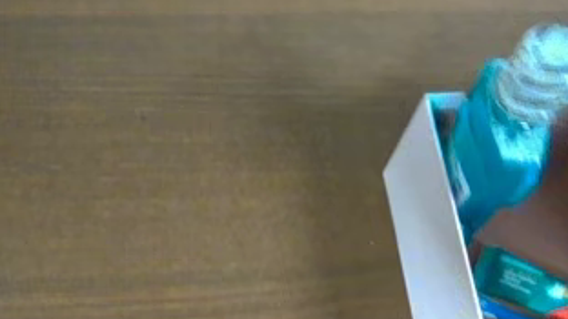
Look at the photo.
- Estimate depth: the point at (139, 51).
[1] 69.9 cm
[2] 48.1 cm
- [2]
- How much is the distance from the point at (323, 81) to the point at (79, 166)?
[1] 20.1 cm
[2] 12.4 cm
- [1]
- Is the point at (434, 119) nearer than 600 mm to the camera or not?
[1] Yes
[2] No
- [1]
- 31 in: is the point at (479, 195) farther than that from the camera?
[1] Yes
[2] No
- [2]
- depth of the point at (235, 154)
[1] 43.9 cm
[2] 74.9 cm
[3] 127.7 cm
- [1]
